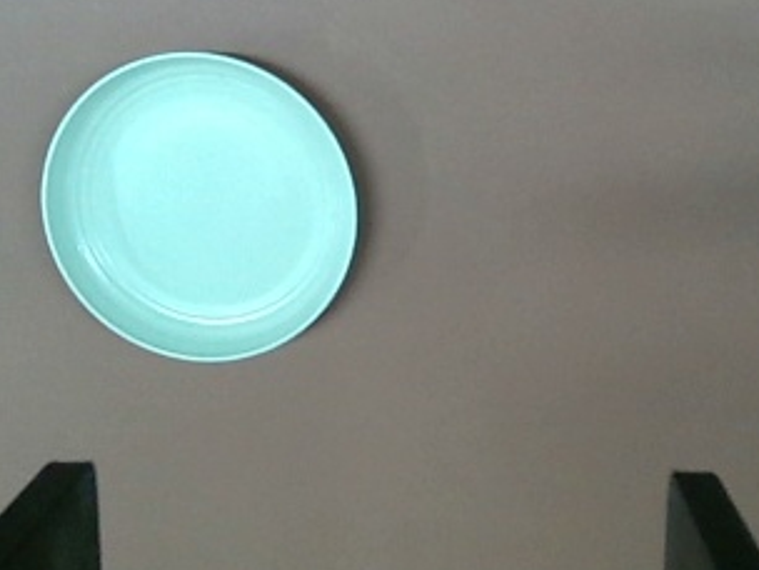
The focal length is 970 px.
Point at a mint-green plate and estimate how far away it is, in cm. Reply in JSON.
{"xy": [200, 206], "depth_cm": 62.4}
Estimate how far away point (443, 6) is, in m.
0.595
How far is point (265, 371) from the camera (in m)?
0.650
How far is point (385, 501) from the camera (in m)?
0.667
